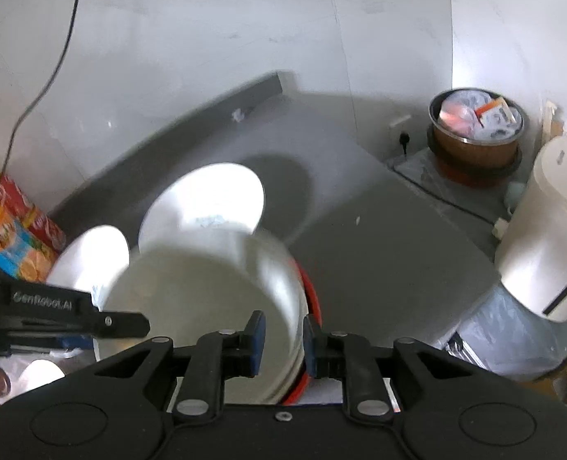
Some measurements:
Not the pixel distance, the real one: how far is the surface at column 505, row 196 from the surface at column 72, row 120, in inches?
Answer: 33.0 inches.
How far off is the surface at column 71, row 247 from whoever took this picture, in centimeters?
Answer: 39.7 centimeters.
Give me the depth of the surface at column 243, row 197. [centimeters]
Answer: 37.3 centimeters.
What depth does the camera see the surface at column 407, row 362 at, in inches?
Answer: 2.8 inches.
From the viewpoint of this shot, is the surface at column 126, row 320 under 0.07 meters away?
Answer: No.
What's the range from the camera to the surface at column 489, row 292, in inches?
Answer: 9.2 inches.
